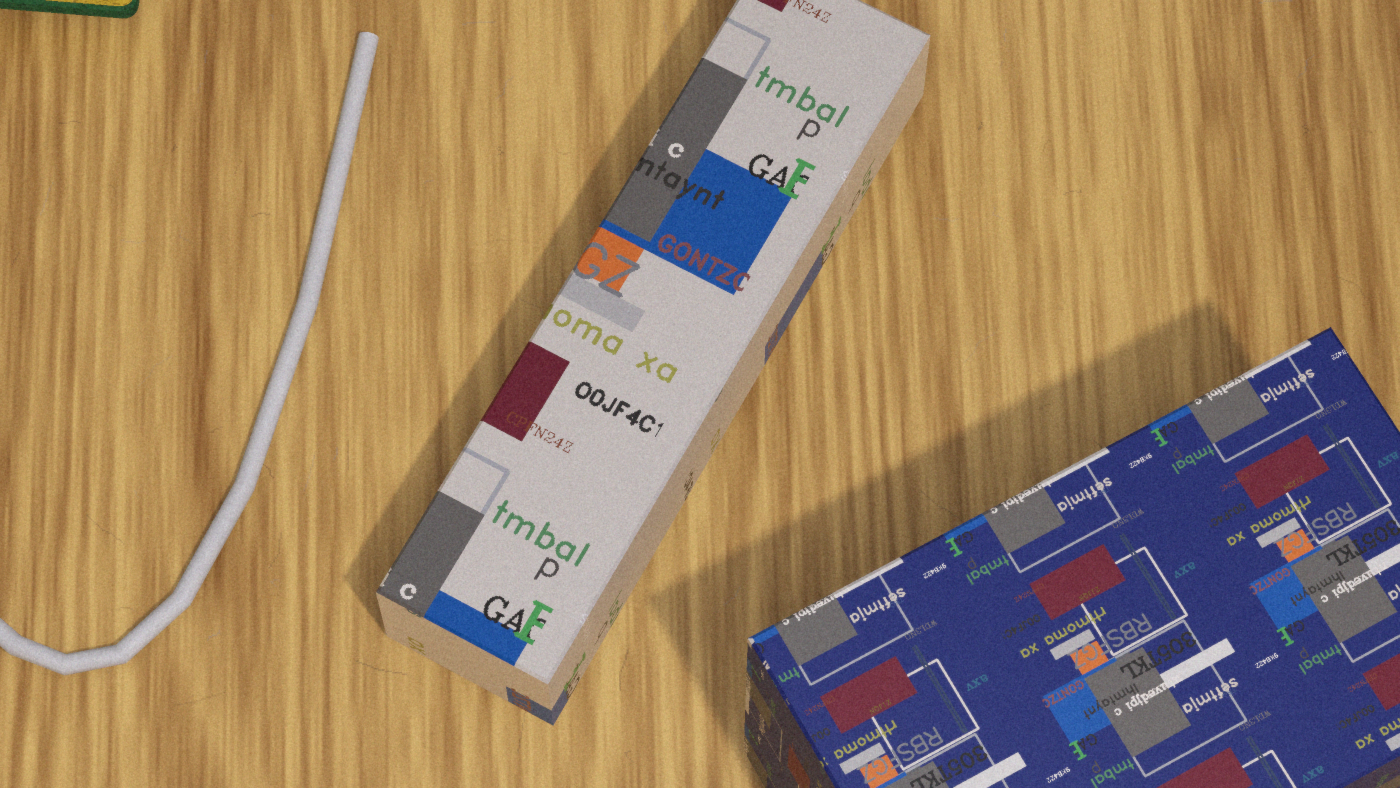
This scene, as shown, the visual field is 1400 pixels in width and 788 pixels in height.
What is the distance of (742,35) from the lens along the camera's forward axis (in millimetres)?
952

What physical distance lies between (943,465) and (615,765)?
108 millimetres

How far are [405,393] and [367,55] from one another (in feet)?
0.290

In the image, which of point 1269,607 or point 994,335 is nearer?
point 1269,607

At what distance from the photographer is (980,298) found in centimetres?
96.7

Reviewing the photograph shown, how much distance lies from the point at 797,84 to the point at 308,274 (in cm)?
12.7

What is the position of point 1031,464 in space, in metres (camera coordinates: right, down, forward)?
(0.079, 0.017, 0.952)

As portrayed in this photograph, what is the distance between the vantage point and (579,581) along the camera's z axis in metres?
0.904

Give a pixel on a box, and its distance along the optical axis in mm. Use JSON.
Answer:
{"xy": [652, 346], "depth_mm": 924}

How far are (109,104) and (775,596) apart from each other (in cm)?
20.8

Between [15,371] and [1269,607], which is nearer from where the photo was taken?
[1269,607]

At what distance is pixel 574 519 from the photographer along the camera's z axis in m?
0.910

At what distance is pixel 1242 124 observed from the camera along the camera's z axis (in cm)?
98.3

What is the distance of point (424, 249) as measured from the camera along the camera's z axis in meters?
0.972

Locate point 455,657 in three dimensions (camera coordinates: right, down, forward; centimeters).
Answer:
(-5.7, 6.1, 92.0)

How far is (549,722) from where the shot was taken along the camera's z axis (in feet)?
3.043

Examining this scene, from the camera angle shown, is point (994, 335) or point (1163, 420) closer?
point (1163, 420)

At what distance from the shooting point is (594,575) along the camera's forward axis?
2.968 feet
